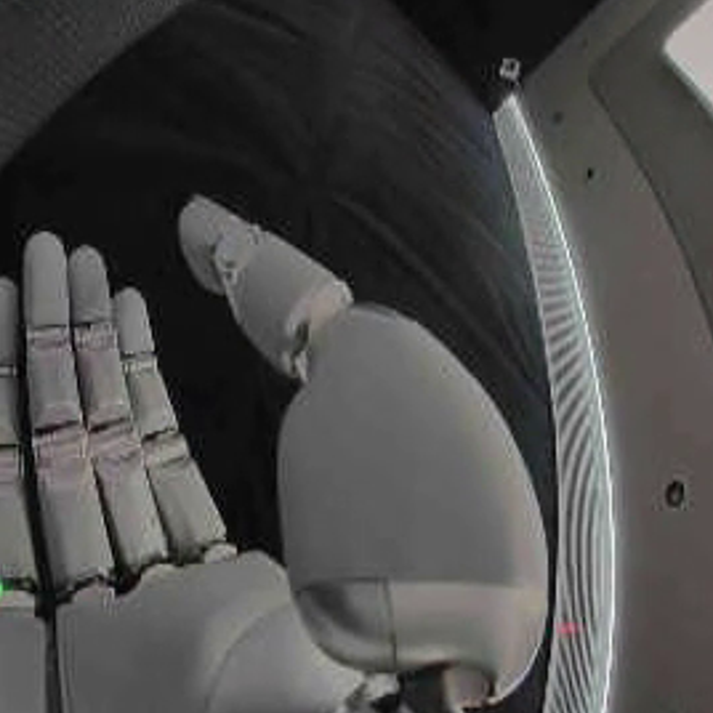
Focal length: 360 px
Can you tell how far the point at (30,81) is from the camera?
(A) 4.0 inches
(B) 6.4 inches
B
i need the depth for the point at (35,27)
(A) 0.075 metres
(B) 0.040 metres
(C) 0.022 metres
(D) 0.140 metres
D
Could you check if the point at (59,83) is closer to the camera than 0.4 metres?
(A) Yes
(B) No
A
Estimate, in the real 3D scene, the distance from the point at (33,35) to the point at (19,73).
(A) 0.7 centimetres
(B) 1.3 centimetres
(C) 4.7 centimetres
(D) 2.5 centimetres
D
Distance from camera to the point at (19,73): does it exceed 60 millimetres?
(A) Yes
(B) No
A
